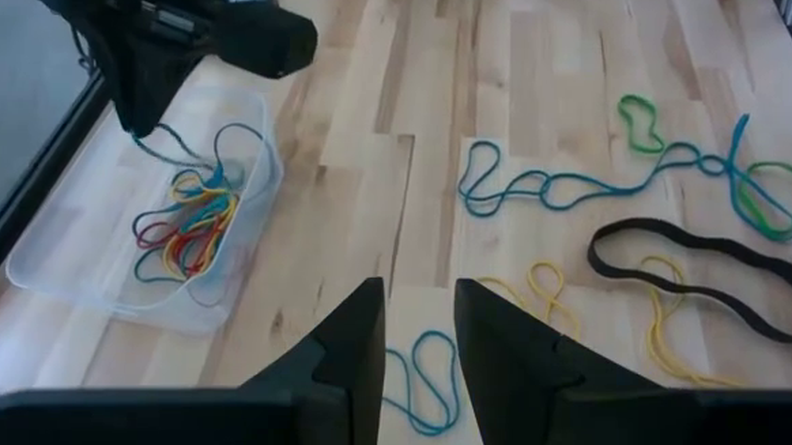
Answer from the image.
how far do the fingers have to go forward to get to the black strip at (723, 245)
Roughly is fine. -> approx. 8 inches
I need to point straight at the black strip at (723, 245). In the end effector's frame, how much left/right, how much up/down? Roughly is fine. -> 10 inches right; 3 inches down
